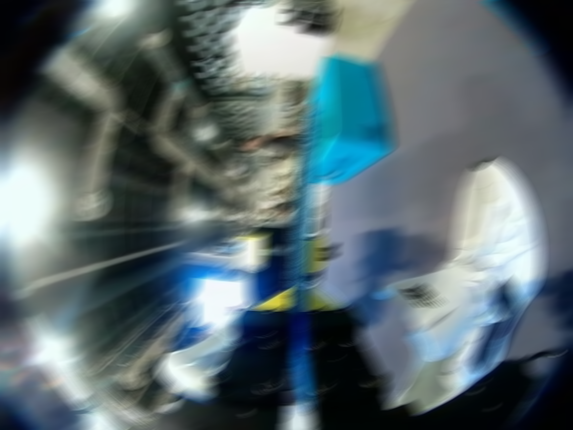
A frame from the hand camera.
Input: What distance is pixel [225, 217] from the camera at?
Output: Somewhere near 7.6m.
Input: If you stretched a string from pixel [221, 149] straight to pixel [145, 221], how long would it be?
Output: ~4.6m
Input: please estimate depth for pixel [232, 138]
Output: I'd estimate 7.7m.
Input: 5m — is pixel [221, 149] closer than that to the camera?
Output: no
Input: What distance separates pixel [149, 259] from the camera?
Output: It's about 4.6m away.
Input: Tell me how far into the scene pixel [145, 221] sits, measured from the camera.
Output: About 4.4m from the camera.
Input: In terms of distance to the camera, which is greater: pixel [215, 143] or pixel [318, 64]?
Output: It's pixel [215, 143].
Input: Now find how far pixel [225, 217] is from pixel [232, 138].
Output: Roughly 3.6m.
